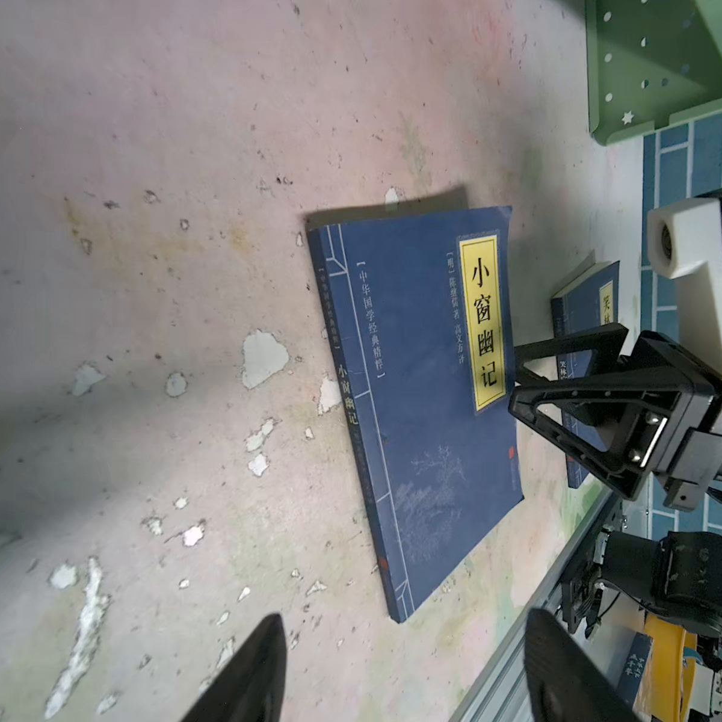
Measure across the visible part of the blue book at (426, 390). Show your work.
True size ≈ 18.0 cm
Endpoints: (408, 217), (447, 575)
Apparent size = √((447 - 408)² + (575 - 217)²) = 360 px
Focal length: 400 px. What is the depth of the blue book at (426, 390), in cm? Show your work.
Depth = focal length × true size / apparent size = 400 × 18.0 / 360 = 20.0 cm
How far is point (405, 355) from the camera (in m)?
0.192
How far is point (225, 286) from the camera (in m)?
0.140
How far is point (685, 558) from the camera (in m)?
0.404
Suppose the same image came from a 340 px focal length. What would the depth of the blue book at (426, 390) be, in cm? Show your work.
Depth = focal length × true size / apparent size = 340 × 18.0 / 360 = 17.0 cm
